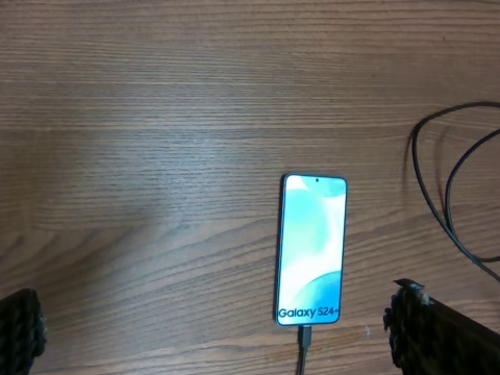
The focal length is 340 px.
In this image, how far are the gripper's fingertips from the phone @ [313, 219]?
The gap between the jaw tips and the phone @ [313, 219] is about 28.2 centimeters.

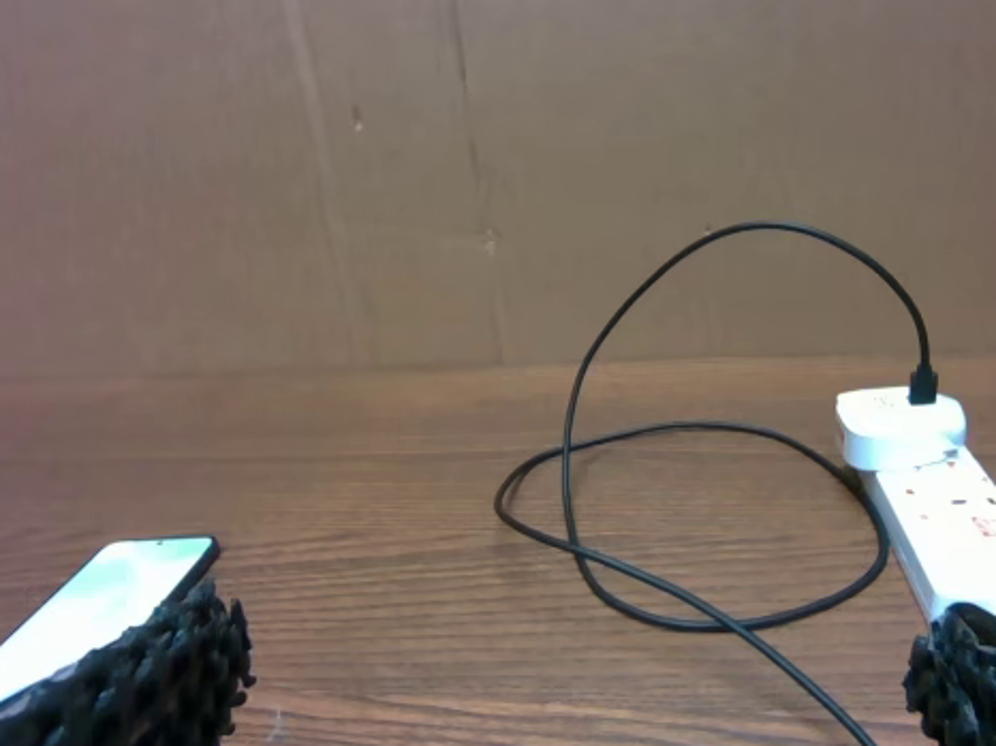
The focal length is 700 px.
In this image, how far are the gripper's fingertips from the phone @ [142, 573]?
The gap between the jaw tips and the phone @ [142, 573] is about 41.0 centimeters.

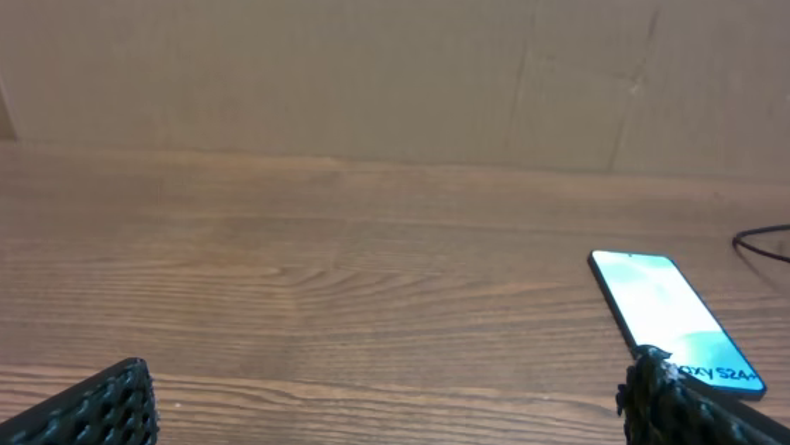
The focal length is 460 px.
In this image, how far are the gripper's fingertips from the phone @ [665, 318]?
The gap between the jaw tips and the phone @ [665, 318] is about 34.9 centimeters.

